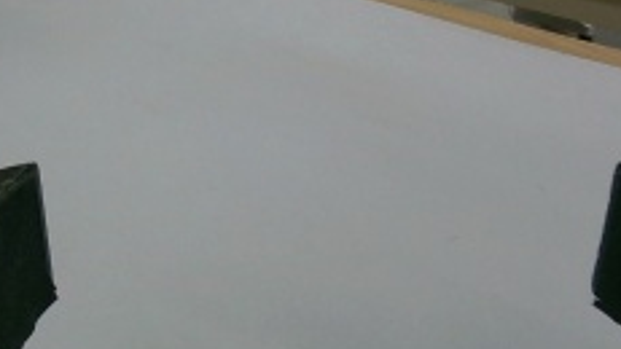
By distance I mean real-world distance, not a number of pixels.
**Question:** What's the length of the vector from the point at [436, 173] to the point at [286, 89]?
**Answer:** 9.3 cm.

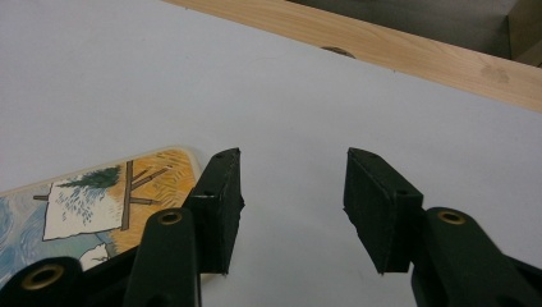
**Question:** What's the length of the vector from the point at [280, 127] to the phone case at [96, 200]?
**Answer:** 11.7 cm.

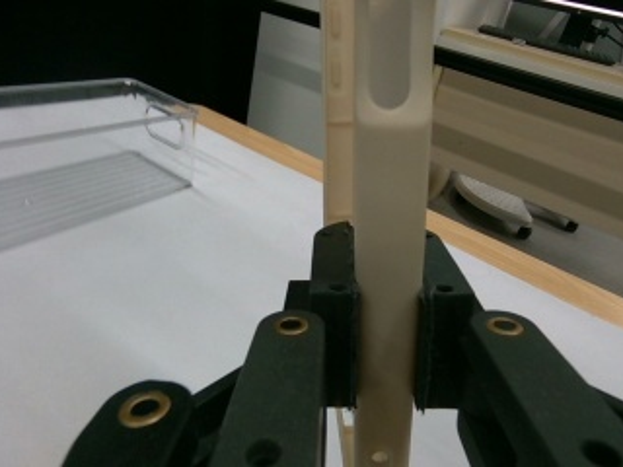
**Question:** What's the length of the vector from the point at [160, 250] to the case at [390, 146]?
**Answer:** 28.7 cm.

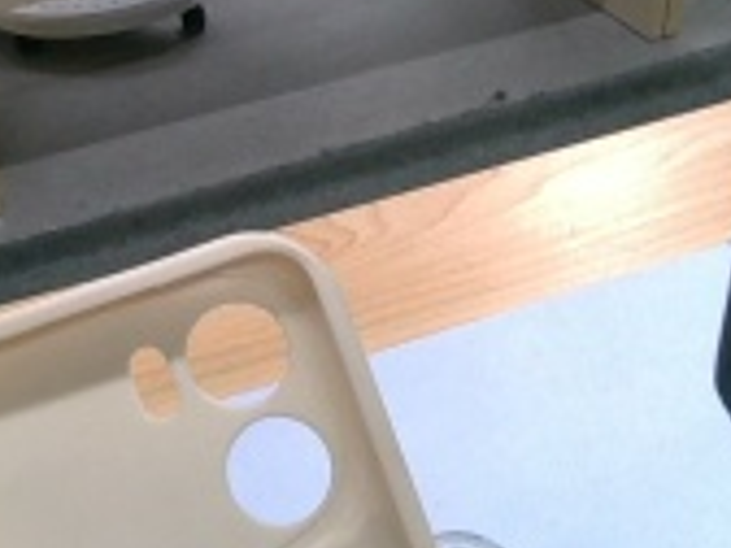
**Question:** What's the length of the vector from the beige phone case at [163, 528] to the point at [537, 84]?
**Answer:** 151.2 cm.

